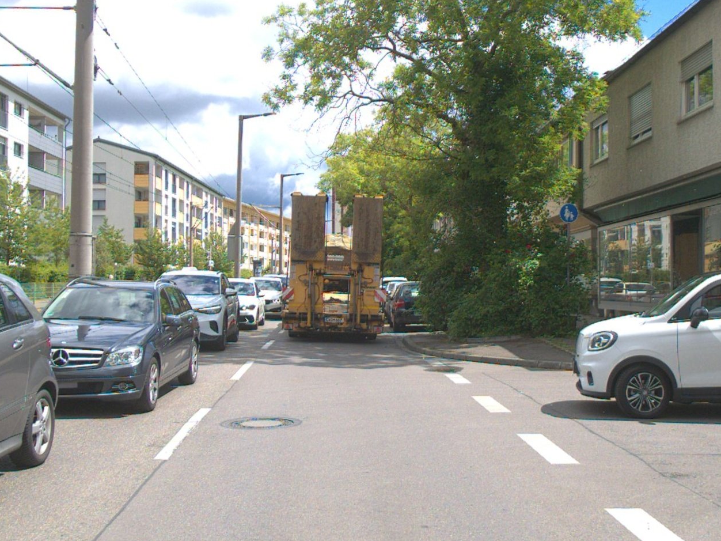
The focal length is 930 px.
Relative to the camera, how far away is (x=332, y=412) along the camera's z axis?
11.0 m

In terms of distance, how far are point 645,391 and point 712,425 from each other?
75 centimetres

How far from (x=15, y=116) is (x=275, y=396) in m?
58.0

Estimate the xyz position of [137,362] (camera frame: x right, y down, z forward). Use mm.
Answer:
(-2518, 989, 10502)

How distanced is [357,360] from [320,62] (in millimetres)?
8394

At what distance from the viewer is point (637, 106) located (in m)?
23.2

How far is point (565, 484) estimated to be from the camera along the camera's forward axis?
7.05 m

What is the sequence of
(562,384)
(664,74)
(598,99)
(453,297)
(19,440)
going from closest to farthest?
(19,440)
(562,384)
(664,74)
(453,297)
(598,99)

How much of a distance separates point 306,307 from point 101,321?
10102mm

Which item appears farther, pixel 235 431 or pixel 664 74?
pixel 664 74

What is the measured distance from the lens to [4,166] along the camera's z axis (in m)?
62.0

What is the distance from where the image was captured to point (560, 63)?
63.3 feet

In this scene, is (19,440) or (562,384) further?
(562,384)

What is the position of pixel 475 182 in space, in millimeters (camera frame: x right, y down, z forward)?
(2650, -1929, 21345)

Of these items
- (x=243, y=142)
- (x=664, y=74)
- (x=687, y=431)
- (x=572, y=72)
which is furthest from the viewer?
(x=243, y=142)

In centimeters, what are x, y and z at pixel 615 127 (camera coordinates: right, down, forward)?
(681, -363, 2477)

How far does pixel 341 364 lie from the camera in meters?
17.4

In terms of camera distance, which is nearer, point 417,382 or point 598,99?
point 417,382

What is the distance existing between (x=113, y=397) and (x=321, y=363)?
773 cm

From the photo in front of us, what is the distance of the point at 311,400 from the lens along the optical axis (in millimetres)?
12149

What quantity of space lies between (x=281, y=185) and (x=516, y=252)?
188 ft

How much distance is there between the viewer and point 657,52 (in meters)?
21.5

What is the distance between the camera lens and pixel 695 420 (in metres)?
10.0
